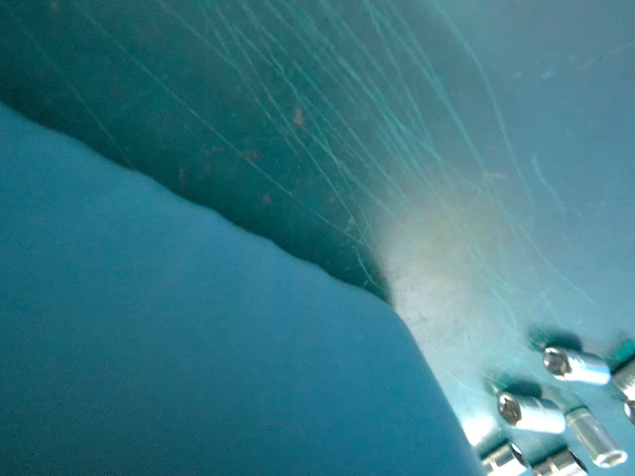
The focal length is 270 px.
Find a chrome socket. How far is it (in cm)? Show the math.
Location: (605, 452)
Edge pixels: (583, 447), (606, 429)
Apparent size = √((606 - 583)² + (447 - 429)²) = 29 px
Physical size ≈ 1.3 cm
Depth = focal length × physical size / apparent size = 270 × 1.3 / 29 = 12.1 cm
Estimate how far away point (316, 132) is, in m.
0.069
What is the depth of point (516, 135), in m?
0.074
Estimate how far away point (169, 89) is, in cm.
6.2
